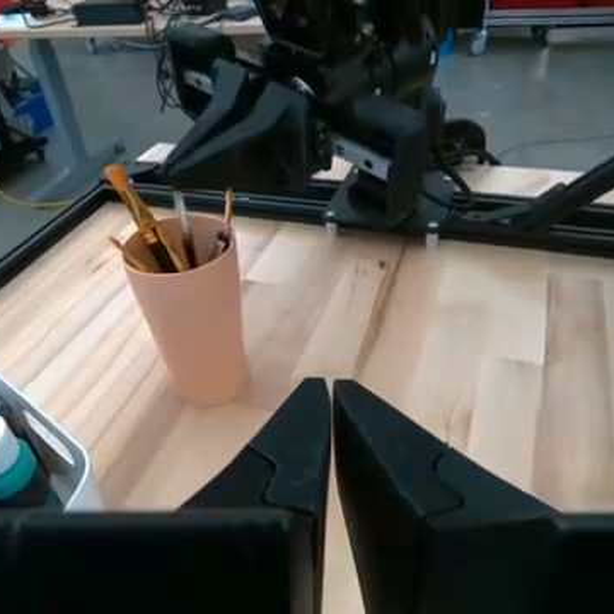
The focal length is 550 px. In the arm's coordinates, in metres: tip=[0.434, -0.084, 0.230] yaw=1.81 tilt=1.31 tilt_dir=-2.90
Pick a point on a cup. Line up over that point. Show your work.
Cup: pixel (191, 301)
Where the gripper would land: below the image
Gap right in the image ≈ -0.072 m
Gap up in the image ≈ 0.217 m
Image right, in the arm's axes = (cos(yaw), sin(yaw)) = (cos(1.81), sin(1.81)) = (-0.237, 0.972)
Image up, in the arm's axes = (-sin(yaw), cos(yaw)) = (-0.972, -0.237)
Move = gap right · image right + gap up · image up = -0.072 · (-0.237, 0.972) + 0.217 · (-0.972, -0.237) = (-0.194, -0.121) m
Target = tip + move = (0.434, -0.084) + (-0.194, -0.121) = (0.240, -0.205) m
Length of the move = √((-0.194)² + (-0.121)²) = 0.229 m
Lined up to begin with (within 0.02 m)? 0.229 ≥ 0.02, so no
